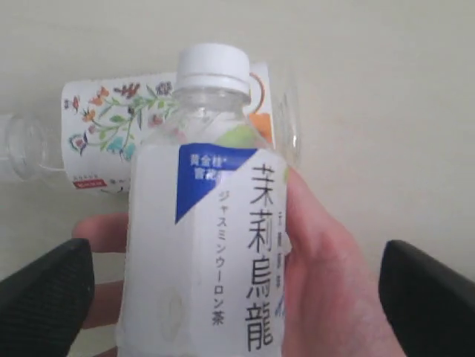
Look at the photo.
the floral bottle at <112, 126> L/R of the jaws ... left
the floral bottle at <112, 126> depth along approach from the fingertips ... 90 millimeters
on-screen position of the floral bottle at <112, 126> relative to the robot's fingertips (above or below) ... above
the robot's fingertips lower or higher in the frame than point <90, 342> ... higher
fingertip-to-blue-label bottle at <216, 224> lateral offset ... 7 millimeters left
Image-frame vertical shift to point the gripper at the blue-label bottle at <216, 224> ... up
